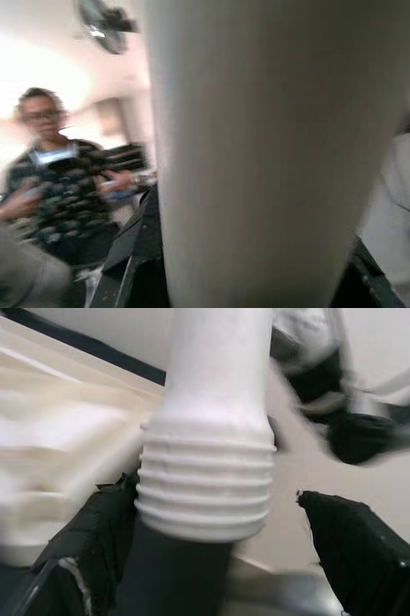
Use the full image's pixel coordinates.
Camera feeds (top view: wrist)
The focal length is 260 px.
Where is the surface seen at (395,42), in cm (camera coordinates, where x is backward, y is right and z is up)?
(-3.9, 2.9, 1.6)

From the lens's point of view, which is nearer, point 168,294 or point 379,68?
point 379,68

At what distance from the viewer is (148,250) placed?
0.205 ft

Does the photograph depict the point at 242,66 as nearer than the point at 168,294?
Yes

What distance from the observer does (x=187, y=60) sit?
0.044 metres

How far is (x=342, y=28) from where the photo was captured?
0.038 m

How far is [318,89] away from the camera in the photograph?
41 mm

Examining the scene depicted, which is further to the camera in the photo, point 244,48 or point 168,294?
point 168,294

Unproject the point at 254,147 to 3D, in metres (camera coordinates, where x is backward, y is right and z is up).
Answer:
(-0.045, 0.009, 0.001)

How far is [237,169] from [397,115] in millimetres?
29

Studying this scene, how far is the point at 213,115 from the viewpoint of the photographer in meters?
0.045

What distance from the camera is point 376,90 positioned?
0.136 ft

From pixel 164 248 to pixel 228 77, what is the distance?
0.041 metres

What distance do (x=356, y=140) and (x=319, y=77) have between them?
0.013m

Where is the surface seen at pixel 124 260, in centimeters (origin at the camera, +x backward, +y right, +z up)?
(-6.1, -1.9, -2.6)

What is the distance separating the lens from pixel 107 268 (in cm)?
6.2

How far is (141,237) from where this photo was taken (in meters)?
0.065

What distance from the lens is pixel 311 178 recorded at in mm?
47
